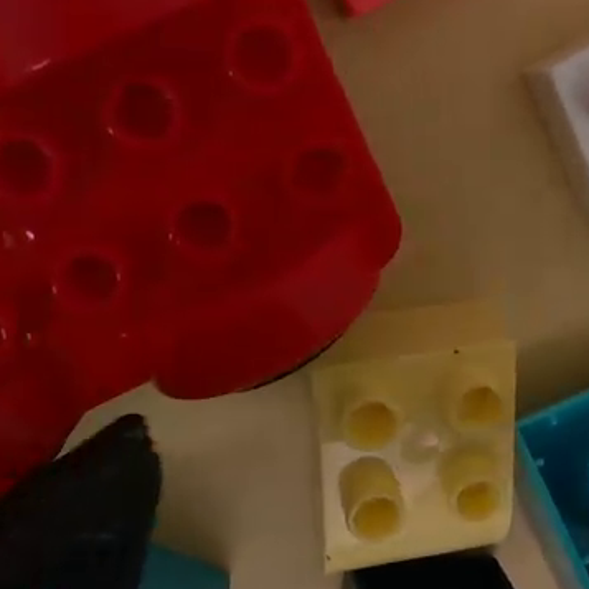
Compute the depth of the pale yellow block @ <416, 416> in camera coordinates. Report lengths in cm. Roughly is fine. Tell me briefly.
Somewhere near 10 centimetres.
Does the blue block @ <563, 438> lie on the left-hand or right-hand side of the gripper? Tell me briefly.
right
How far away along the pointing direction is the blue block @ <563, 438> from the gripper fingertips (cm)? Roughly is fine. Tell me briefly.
The blue block @ <563, 438>: 2 centimetres.
